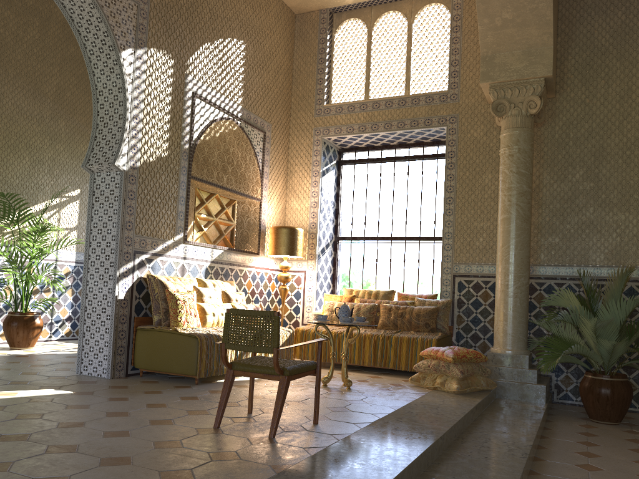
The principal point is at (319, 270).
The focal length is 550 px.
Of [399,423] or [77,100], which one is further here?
[77,100]

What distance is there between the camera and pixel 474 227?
35.9 ft

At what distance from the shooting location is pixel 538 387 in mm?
9058

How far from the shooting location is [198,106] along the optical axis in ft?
32.4

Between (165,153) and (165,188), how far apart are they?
562 millimetres

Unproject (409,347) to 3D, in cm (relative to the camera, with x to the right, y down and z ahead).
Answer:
(163, 140, 997)

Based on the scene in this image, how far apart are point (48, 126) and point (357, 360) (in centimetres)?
901

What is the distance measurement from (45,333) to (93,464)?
9928mm

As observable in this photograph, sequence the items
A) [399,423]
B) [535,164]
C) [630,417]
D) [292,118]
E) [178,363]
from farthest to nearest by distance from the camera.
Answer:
[292,118] > [535,164] > [630,417] > [178,363] > [399,423]

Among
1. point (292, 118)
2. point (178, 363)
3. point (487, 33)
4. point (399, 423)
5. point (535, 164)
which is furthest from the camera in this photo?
point (292, 118)

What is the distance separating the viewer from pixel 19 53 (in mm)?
12184

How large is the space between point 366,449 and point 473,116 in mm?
8116

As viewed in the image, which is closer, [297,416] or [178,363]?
[297,416]

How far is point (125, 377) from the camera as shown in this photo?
331 inches

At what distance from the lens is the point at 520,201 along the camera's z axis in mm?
9730

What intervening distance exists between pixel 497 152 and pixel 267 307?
5.75 meters

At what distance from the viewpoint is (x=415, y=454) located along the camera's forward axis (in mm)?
4969

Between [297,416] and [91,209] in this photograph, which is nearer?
[297,416]

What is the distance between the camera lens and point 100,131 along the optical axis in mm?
8505

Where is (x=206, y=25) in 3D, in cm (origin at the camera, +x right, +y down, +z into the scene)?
(-204, -443, 1001)

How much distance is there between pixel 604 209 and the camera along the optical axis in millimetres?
9962

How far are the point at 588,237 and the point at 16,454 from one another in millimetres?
9456

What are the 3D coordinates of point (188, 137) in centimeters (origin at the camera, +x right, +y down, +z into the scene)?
(-228, -231, 961)
